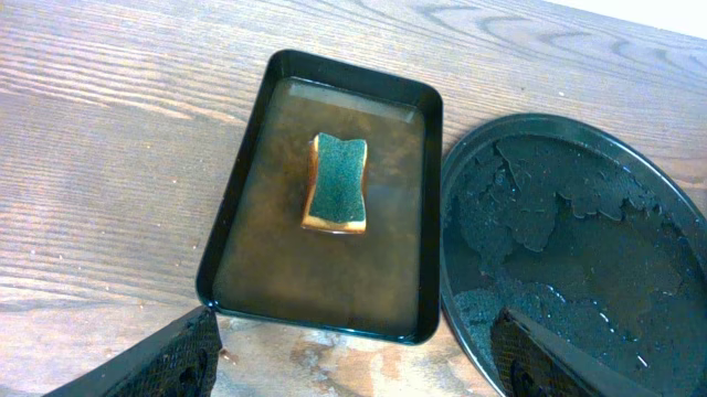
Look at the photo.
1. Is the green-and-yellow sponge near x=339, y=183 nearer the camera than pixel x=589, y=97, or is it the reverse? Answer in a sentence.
The closer one is the green-and-yellow sponge near x=339, y=183.
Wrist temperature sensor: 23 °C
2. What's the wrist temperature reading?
23 °C
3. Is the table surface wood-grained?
Yes, it is
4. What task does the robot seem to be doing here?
Probably washing up with a sponge
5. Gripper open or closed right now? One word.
Open
